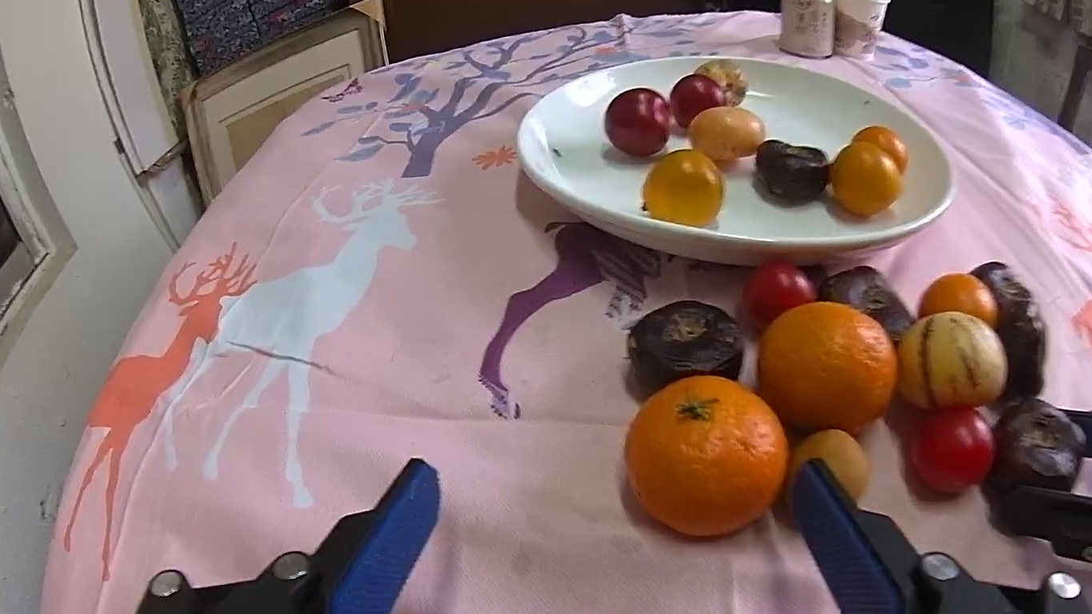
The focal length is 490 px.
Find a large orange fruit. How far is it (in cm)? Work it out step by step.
Position in the image: (703, 442)
Opposite edges: (649, 513), (762, 400)
Size in pixels = sqrt((762 - 649)^2 + (513 - 400)^2) = 160 px
Real size ≈ 4.3 cm
Depth = focal length * real size / size in pixels = 490 * 4.3 / 160 = 13.2 cm
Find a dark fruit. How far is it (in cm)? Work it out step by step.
Position in the image: (681, 340)
Opposite edges: (628, 351), (741, 335)
Size in pixels = sqrt((741 - 628)^2 + (351 - 335)^2) = 114 px
Real size ≈ 4.0 cm
Depth = focal length * real size / size in pixels = 490 * 4.0 / 114 = 17.2 cm
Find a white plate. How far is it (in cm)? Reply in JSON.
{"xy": [570, 159], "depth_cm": 28.2}
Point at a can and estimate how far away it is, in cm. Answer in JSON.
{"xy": [806, 4], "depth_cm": 43.4}
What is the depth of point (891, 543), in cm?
7.5
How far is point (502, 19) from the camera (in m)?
1.033
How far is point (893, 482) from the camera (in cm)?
13.9
